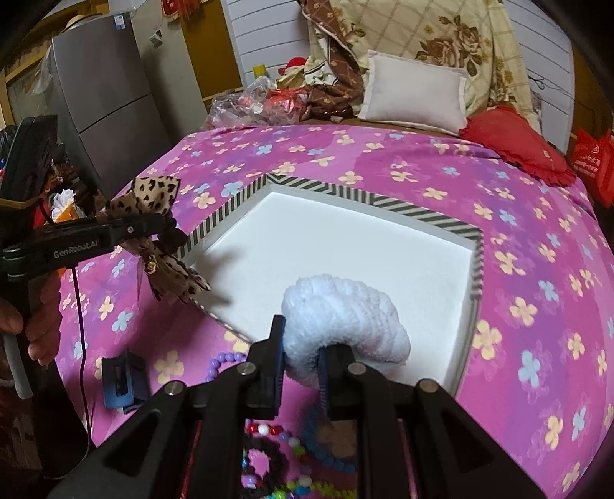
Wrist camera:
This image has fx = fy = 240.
From where the camera stands, is point (398, 306) or point (421, 221) closer?
Point (398, 306)

Find the distance between point (195, 160) and the camera. Answer in inches.
23.6 in

For the log: distance between point (439, 275) and point (408, 303), in inches?
2.2 in

Using depth, how far is point (398, 306) from point (461, 135), in inches?
28.1 in

Compared with point (439, 275), is point (461, 135) farther from the camera? Answer yes or no.
Yes

How much distance separates the camera from point (408, 303), in inches?
8.2 in

What's the camera depth reading for point (377, 344), in inches?
3.7 in

Kindly provide the distance between point (377, 344) and point (195, 160). Answer in inches.
27.2 in

